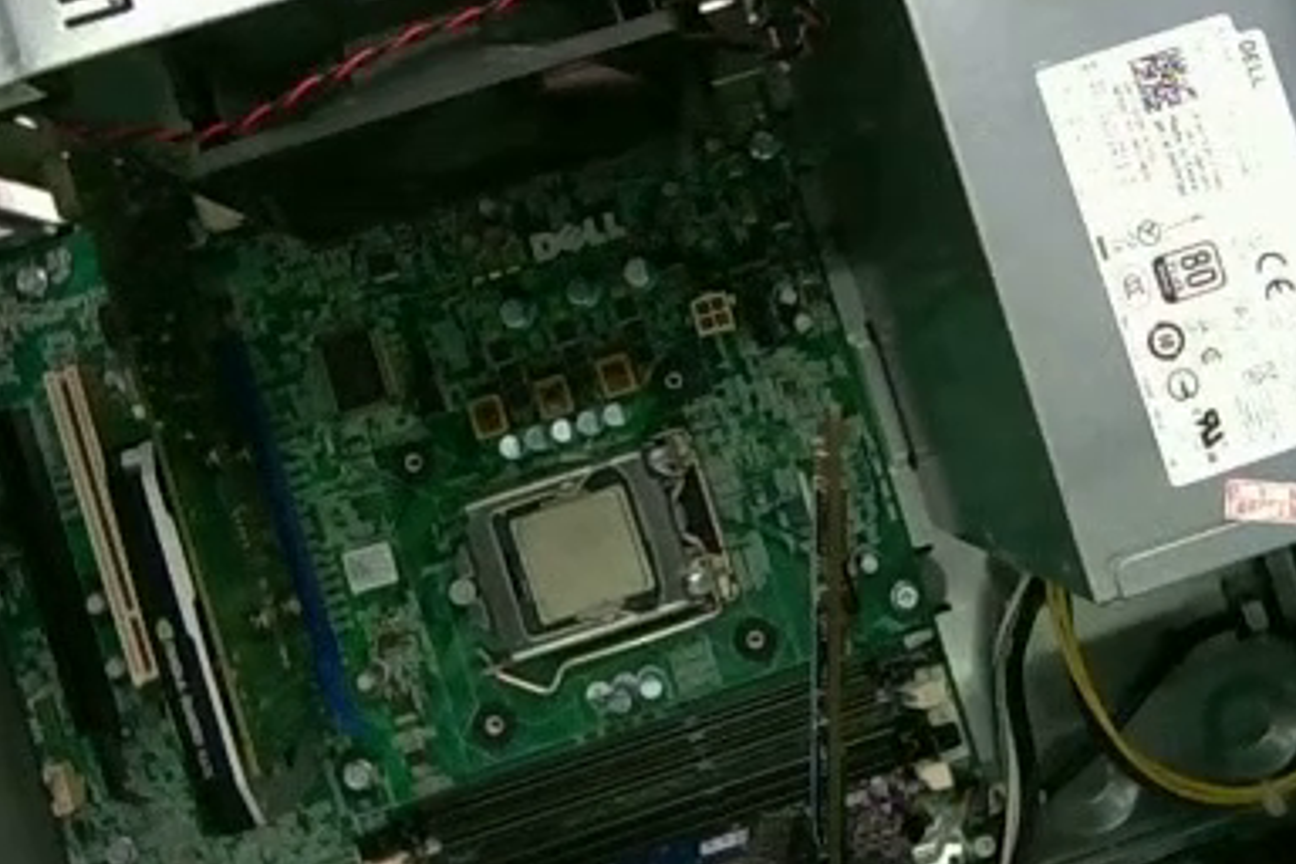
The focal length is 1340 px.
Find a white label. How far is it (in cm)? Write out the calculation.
Position in the image: (1172, 126)
Edges: (1144, 39), (1282, 452)
Size in pixels = sqrt((1282 - 1144)^2 + (452 - 39)^2) = 435 px
True size: about 7.7 cm
Depth = focal length * true size / size in pixels = 1340 * 7.7 / 435 = 23.7 cm
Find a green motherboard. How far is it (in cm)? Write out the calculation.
Position in the image: (379, 531)
Edges: (10, 658), (874, 439)
Size in pixels = sqrt((874 - 10)^2 + (658 - 439)^2) = 891 px
True size: about 24.2 cm
Depth = focal length * true size / size in pixels = 1340 * 24.2 / 891 = 36.4 cm
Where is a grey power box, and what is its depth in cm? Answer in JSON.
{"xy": [1135, 221], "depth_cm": 23.6}
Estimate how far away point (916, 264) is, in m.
0.297
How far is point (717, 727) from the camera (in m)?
0.362
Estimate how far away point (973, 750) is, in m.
0.375
